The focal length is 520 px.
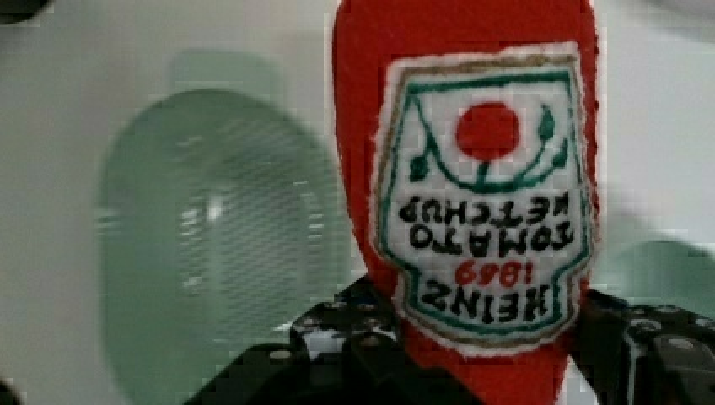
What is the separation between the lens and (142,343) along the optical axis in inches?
14.36

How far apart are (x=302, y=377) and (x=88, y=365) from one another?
0.325 metres

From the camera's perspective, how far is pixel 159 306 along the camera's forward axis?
1.204 ft

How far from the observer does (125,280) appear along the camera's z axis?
1.206 feet

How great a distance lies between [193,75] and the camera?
0.379 meters

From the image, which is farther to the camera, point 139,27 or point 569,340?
point 139,27

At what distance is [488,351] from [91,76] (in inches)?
13.92

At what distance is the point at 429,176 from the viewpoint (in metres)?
0.120

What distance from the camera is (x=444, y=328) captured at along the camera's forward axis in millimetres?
127

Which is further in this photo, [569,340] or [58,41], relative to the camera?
[58,41]

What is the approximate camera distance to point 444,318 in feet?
0.415

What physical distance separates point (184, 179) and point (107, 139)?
0.062 m

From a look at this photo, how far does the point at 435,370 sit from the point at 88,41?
0.379m

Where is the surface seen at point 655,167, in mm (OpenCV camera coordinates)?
(203, -20, 364)

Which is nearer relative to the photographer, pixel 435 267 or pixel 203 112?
pixel 435 267

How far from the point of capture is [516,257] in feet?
0.408

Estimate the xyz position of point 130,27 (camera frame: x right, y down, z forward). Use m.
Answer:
(-0.168, -0.122, 0.375)

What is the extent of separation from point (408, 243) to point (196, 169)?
28.4cm

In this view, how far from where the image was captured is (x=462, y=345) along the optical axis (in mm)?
128

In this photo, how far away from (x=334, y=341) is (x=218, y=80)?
1.010ft

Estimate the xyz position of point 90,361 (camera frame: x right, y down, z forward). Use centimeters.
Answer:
(-19.0, 11.4, 36.1)
